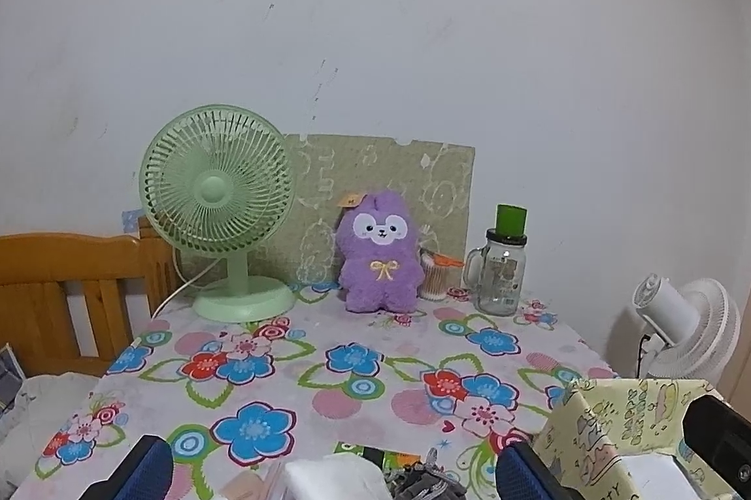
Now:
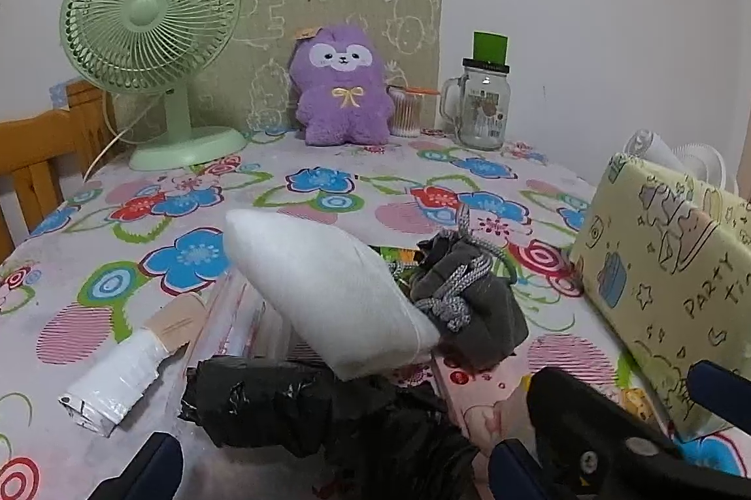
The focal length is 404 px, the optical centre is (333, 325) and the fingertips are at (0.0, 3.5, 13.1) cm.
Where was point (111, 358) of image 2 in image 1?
out of view
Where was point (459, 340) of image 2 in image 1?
out of view
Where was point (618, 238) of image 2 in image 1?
[561, 448]
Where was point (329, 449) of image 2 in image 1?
out of view
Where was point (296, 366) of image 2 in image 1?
out of view
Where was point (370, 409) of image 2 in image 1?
out of view
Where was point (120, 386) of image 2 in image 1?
out of view
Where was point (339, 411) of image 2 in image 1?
out of view
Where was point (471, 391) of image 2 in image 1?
out of view
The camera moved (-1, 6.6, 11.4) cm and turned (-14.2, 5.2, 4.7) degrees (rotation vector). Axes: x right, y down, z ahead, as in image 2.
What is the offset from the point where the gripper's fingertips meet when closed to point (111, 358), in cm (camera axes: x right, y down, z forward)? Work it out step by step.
Same point in image 1: out of view, so can't triangulate
Depth by eye ≈ 16.9 cm
Right of the camera ≈ -10.4 cm
Down from the camera ≈ 1.5 cm
From the fingertips = (right, down, depth) − fingertips = (-10.4, 1.5, 16.9) − (0.0, 3.5, 13.1) = (-10.4, -2.0, 3.8) cm
Between the fingers? no
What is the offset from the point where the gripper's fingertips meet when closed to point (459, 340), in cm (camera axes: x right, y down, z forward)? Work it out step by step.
Same point in image 1: out of view, so can't triangulate
Depth by eye ≈ 16.9 cm
Right of the camera ≈ 5.5 cm
Down from the camera ≈ 0.7 cm
From the fingertips = (right, down, depth) − fingertips = (5.5, 0.7, 16.9) − (0.0, 3.5, 13.1) = (5.5, -2.8, 3.8) cm
Between the fingers? no
